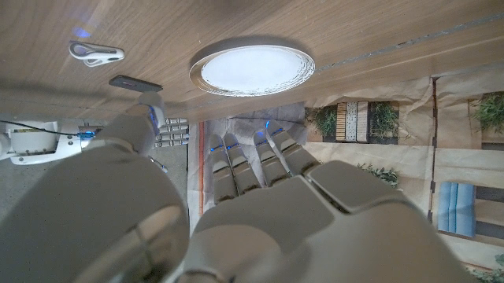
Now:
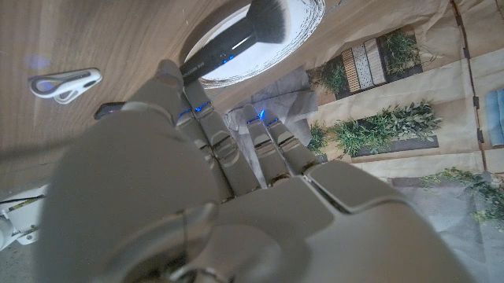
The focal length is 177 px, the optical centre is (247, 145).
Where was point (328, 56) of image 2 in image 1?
[327, 102]
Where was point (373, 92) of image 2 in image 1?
[354, 147]
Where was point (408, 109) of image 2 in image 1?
[378, 172]
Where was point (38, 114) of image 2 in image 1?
[66, 66]
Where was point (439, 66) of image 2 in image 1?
[411, 144]
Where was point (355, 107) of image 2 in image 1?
[336, 154]
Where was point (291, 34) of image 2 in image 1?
[288, 74]
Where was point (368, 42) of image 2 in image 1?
[361, 103]
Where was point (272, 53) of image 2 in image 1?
[272, 83]
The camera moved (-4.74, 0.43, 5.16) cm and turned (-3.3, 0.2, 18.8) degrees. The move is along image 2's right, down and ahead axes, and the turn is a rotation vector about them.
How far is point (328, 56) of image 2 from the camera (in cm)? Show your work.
Match in image 1: (327, 102)
Lens distortion: small, but non-square pixels can throw off triangulation
Depth ≈ 56.3 cm
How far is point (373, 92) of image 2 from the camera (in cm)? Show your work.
Match in image 1: (354, 147)
Lens distortion: small
Corrected for the turn = (354, 147) rotated by (3.3, -0.2, -18.8) degrees = (347, 102)
Shift in x = 347 − 373 = -26 px
Pixels from centre = 347 − 247 = 100 px
Depth = (focal length × move right − pixels from centre × move ahead) ÷ shift = (177 × (-4.74) − 100 × 5.16) ÷ (-26) = (-838.98 − 516) ÷ (-26) = -1354.98 ÷ (-26) = 52.1 cm
